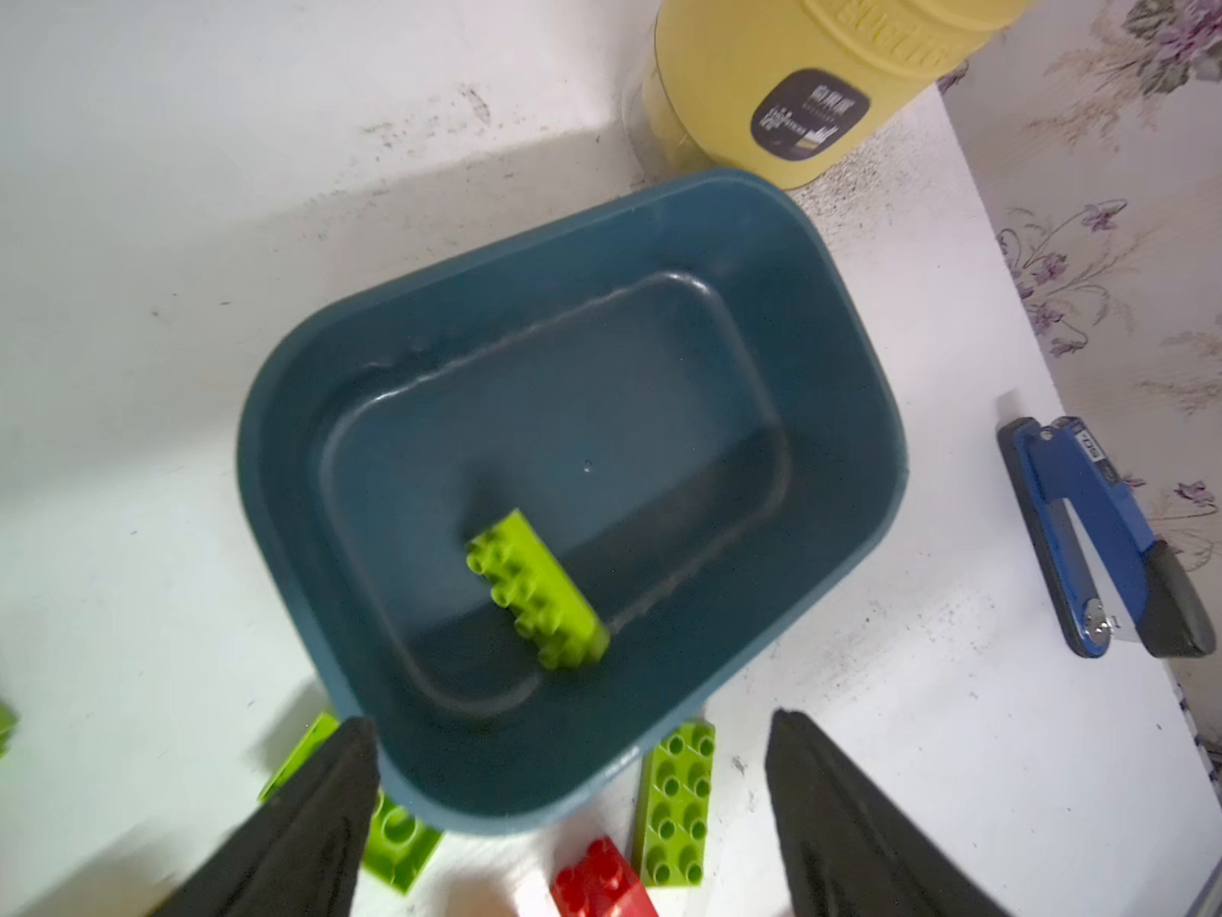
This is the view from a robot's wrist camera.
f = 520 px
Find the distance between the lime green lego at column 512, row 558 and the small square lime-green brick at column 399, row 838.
10.3 cm
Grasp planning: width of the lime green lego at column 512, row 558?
2.7 cm
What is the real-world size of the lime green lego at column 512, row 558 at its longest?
6.3 cm
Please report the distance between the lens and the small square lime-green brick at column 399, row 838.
19.1 cm
